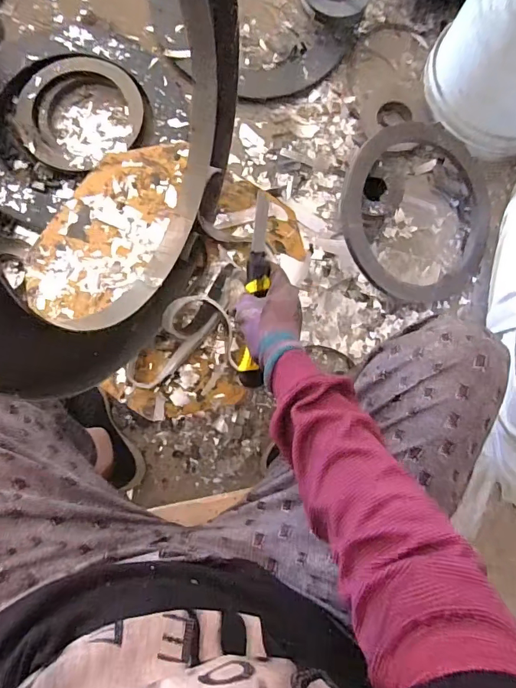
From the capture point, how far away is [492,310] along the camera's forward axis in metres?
0.807

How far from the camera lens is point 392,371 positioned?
0.450 metres

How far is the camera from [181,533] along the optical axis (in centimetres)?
46.5

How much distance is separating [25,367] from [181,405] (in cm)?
19.7

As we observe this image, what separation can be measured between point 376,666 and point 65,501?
1.085 feet

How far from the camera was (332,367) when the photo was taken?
862 mm

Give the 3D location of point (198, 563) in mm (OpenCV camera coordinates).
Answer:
(-53, 192, 373)

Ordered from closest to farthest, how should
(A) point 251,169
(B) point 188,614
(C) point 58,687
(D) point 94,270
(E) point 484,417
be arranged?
1. (C) point 58,687
2. (B) point 188,614
3. (E) point 484,417
4. (D) point 94,270
5. (A) point 251,169

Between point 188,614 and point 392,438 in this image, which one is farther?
point 392,438

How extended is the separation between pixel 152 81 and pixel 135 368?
68.0cm

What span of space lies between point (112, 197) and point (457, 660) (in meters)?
0.630

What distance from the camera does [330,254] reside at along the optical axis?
2.950 ft

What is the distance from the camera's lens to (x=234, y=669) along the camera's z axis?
0.767 feet

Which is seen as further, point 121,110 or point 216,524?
point 121,110

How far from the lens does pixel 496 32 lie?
0.720 metres

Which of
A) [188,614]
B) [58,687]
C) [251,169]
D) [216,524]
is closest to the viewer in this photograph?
[58,687]

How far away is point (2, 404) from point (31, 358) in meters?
0.058

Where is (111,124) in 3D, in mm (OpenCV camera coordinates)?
(-319, -479, 929)

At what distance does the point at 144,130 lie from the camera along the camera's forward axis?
896 mm

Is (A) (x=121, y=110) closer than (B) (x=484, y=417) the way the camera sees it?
No

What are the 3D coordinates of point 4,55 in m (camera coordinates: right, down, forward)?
(-0.560, -0.638, 0.938)

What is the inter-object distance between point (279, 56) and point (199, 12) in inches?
25.39

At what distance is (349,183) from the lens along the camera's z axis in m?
0.793
